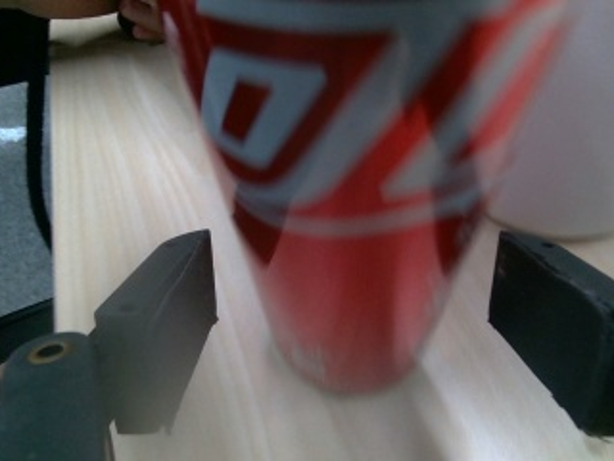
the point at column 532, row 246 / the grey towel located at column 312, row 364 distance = Not in this picture
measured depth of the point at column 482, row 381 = 13.6 cm
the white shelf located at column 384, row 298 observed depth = Not in view
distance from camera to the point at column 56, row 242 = 18.5 cm
